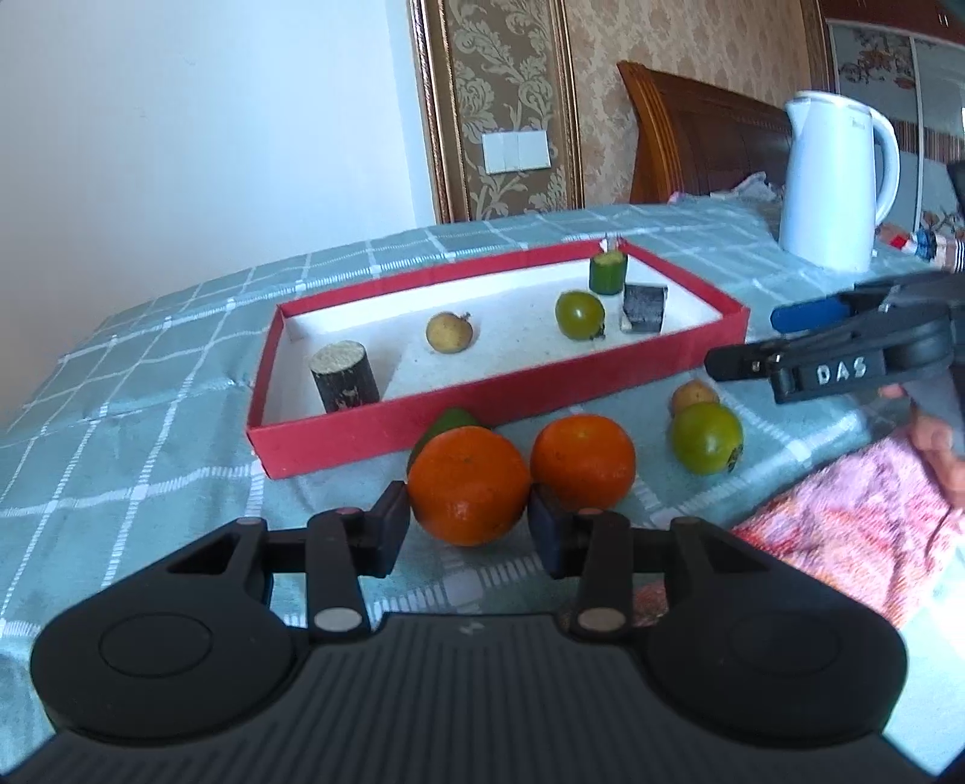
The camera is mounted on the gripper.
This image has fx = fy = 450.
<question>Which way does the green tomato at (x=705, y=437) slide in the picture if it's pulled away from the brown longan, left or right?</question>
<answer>right</answer>
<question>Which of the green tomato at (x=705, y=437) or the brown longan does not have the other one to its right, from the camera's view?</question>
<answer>the green tomato</answer>
